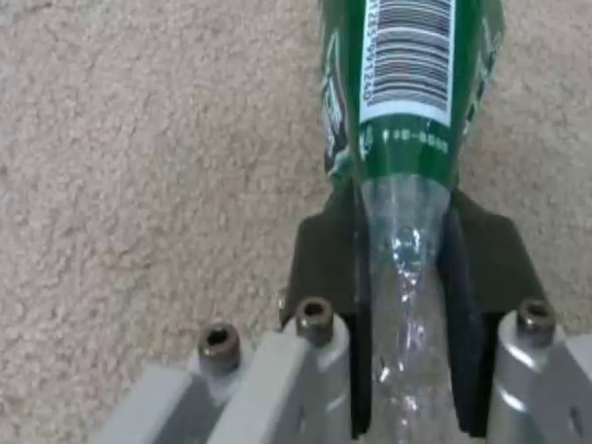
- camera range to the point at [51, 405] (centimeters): 17
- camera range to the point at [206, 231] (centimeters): 19
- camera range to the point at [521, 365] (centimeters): 8
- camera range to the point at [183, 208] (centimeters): 19
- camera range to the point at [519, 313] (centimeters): 8
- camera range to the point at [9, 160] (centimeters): 20
